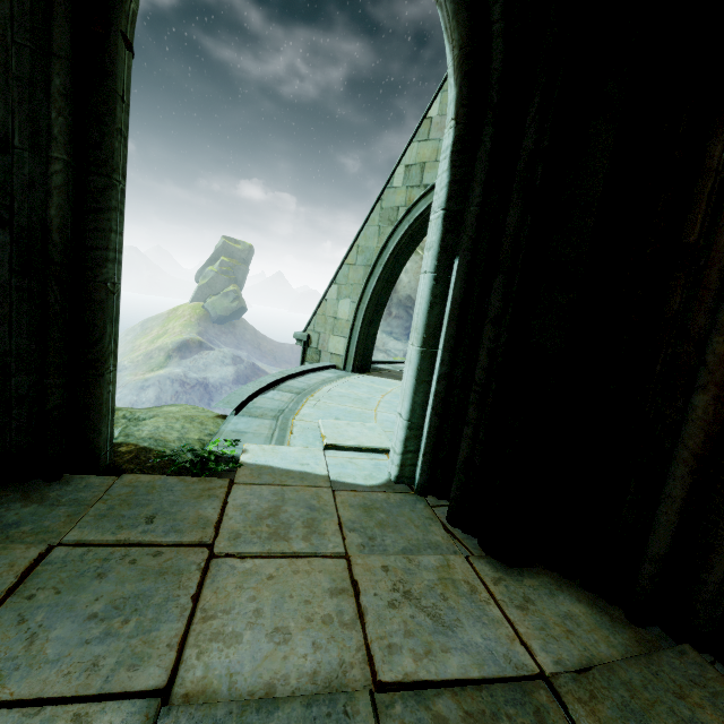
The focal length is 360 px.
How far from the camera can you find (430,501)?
3.08m

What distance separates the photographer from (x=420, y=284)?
127 inches

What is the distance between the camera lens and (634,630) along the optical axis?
1.98 m

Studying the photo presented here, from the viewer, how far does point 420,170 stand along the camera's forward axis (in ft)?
23.5

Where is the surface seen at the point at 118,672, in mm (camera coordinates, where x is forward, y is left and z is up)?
(1388, 935, -1190)

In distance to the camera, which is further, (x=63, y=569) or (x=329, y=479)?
(x=329, y=479)

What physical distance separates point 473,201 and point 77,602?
335 cm

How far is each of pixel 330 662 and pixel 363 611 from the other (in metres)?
0.30

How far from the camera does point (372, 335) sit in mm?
8367

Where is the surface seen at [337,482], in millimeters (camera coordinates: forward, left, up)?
(3164, 213, -1053)

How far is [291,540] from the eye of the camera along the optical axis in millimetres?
2285

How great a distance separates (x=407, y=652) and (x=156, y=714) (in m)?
1.01

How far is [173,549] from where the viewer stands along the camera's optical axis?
2.06 metres

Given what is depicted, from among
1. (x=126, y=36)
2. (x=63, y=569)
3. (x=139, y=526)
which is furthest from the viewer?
(x=126, y=36)

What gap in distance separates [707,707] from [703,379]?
55.5 inches

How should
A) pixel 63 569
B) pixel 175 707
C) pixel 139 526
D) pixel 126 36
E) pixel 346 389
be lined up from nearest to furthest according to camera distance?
1. pixel 175 707
2. pixel 63 569
3. pixel 139 526
4. pixel 126 36
5. pixel 346 389

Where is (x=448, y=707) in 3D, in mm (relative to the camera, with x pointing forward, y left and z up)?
(1462, -349, -1396)

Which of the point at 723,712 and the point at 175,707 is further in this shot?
the point at 723,712

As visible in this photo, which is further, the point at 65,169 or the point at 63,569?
the point at 65,169

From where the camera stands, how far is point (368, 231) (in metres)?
7.90

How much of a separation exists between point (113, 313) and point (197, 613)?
217 centimetres

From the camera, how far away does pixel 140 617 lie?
162cm

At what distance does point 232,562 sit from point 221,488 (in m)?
0.76
